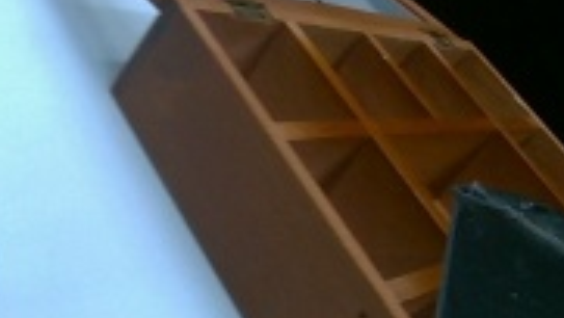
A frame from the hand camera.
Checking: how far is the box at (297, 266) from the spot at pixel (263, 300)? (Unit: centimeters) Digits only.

1.9

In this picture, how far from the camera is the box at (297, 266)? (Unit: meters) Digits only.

0.223

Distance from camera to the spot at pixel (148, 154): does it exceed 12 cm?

Yep

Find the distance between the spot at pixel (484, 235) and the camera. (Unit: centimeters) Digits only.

9.7

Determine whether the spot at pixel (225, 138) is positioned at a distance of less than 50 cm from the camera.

Yep

